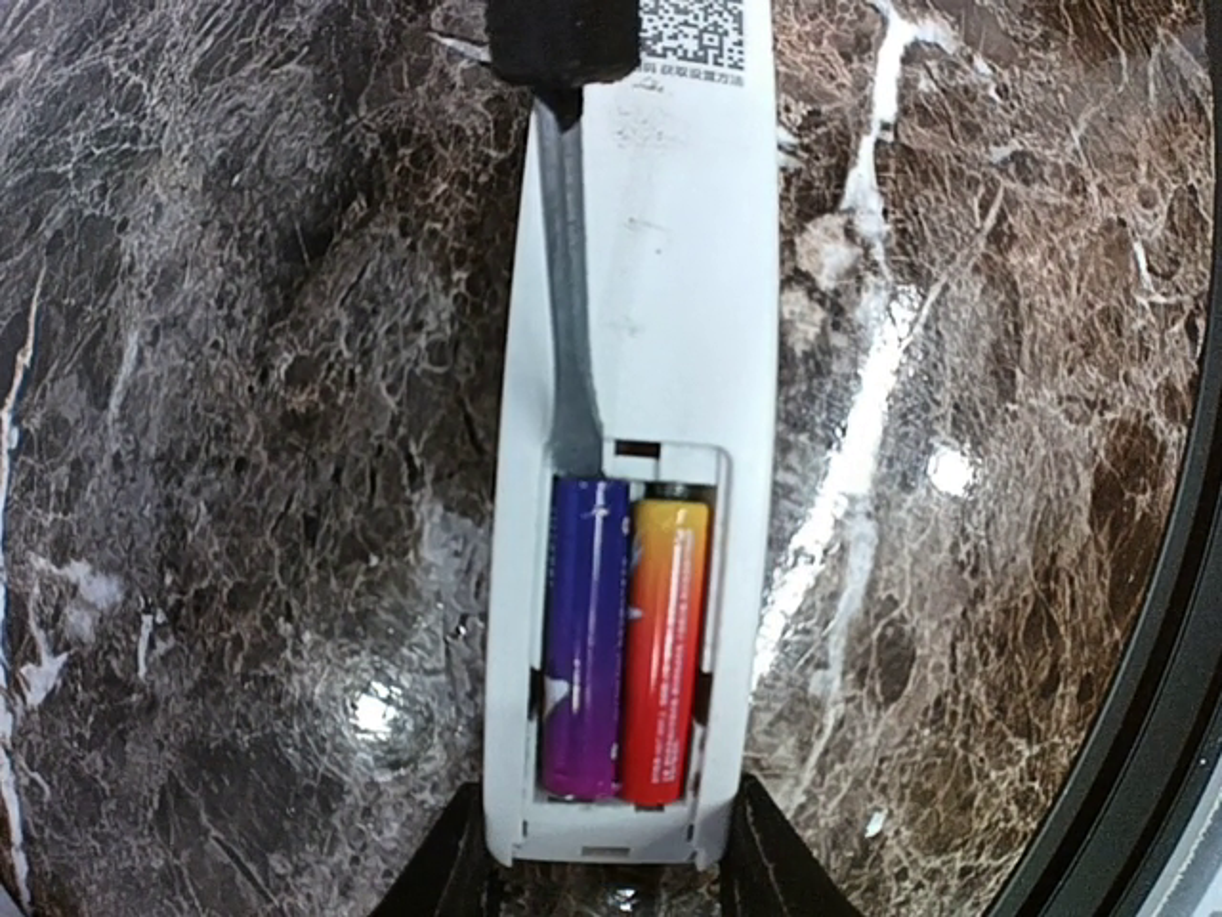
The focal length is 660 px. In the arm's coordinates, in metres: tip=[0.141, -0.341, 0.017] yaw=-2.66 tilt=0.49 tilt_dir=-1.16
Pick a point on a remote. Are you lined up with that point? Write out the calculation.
Remote: at (669, 287)
Going straight down, the gripper lands at: (610, 808)
Offset right in the image ~ 0.008 m
Offset up in the image ~ 0.075 m
Image right, in the arm's axes = (cos(yaw), sin(yaw)) = (cos(-2.66), sin(-2.66)) = (-0.886, -0.463)
Image up, in the arm's axes = (-sin(yaw), cos(yaw)) = (0.463, -0.886)
Move = offset right * image right + offset up * image up = 0.008 * (-0.886, -0.463) + 0.075 * (0.463, -0.886) = (0.028, -0.070) m
Target = tip + move = (0.141, -0.341) + (0.028, -0.070) = (0.169, -0.411) m
Length of the move = sqrt(0.028**2 + (-0.070)**2) = 0.075 m
Lined up (within 0.02 m)? 0.075 >= 0.02, so no
